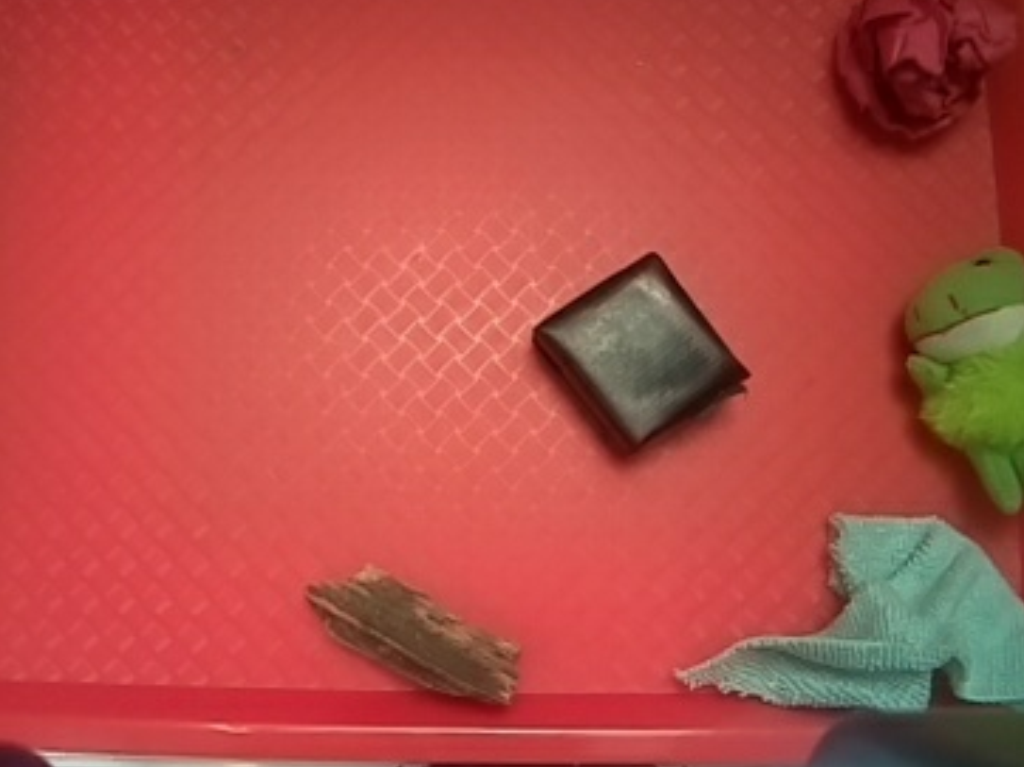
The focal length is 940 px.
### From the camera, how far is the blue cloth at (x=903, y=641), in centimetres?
27.6 centimetres.

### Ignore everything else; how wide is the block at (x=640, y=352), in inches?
1.8 inches.

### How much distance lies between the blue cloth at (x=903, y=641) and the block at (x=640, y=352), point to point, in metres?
0.118 metres.

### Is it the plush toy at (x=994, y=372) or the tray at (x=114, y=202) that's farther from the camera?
The tray.

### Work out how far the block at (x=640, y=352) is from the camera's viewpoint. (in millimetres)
277 millimetres.

